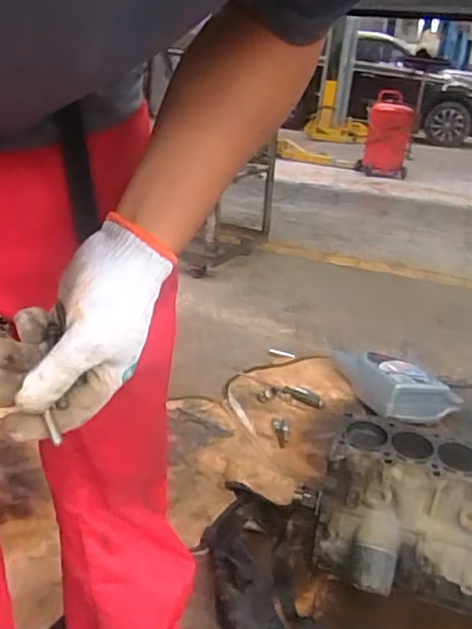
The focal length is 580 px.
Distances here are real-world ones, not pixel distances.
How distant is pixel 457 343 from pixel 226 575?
3.924 feet

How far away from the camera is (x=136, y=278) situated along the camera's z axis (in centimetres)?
40.7

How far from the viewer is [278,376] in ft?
5.398

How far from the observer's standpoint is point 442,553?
96.7cm

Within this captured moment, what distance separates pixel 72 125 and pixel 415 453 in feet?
2.477

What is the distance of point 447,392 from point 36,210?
4.106 ft

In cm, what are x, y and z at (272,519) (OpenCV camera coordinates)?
(7.0, 39.2, 112.2)

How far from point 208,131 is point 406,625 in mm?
851

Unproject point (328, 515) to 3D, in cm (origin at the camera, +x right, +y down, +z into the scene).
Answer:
(15.7, 34.1, 99.6)

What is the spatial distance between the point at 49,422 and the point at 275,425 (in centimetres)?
105.9

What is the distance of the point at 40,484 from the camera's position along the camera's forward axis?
112.9 cm

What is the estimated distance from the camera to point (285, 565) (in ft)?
3.361

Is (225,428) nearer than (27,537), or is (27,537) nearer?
(27,537)

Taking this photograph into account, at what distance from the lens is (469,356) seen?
179.1 cm

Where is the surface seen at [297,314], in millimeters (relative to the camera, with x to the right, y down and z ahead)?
(216, 1, 2061)

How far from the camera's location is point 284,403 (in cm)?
150.3

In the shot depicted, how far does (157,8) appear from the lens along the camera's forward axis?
0.988 ft

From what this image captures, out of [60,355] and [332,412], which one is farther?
[332,412]

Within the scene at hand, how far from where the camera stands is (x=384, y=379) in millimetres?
1458

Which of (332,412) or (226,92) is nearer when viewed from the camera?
(226,92)

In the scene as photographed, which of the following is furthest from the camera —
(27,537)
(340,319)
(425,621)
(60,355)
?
(340,319)

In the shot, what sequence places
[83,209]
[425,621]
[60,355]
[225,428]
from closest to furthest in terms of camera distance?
1. [60,355]
2. [83,209]
3. [425,621]
4. [225,428]

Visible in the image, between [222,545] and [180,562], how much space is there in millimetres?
293
